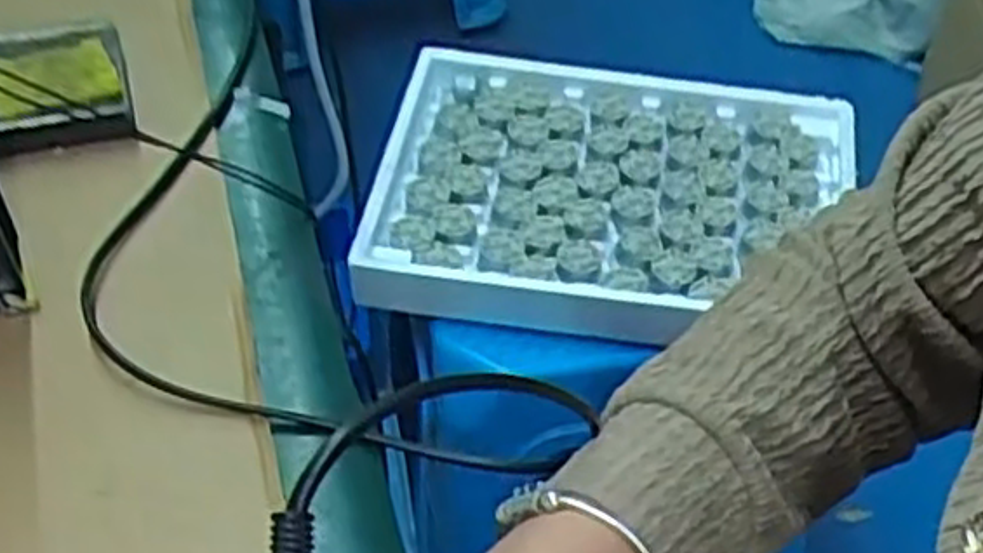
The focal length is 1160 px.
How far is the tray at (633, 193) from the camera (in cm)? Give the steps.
Edge pixels: (393, 126), (856, 184)
True span ≈ 34.1 cm
Apparent span = sqrt((856 - 393)^2 + (184 - 126)^2) = 467 px
Depth = focal length * true span / apparent span = 1160 * 34.1 / 467 = 84.7 cm
